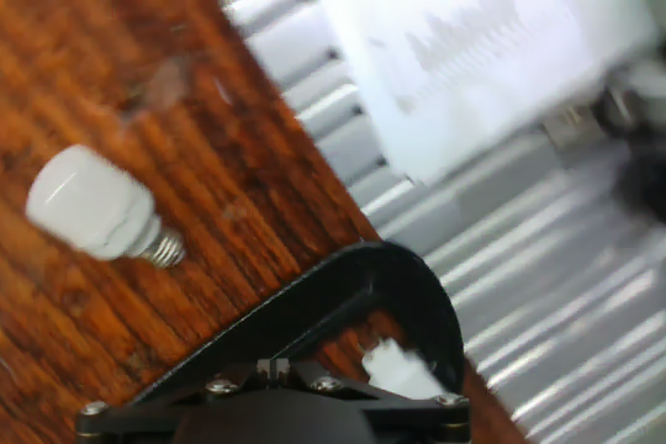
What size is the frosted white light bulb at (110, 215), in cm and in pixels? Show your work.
Real span ≈ 9.8 cm
Edge pixels: (39, 173), (182, 258)
Apparent span = √((182 - 39)² + (258 - 173)²) = 166 px
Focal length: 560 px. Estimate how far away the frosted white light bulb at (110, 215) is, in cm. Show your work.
Depth = focal length · real span / apparent span = 560 · 9.8 / 166 = 33.1 cm
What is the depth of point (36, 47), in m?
0.323
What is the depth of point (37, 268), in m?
0.357
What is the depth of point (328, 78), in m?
0.354
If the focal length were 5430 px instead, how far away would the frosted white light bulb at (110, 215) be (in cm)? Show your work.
Depth = focal length · real span / apparent span = 5430 · 9.8 / 166 = 320.6 cm
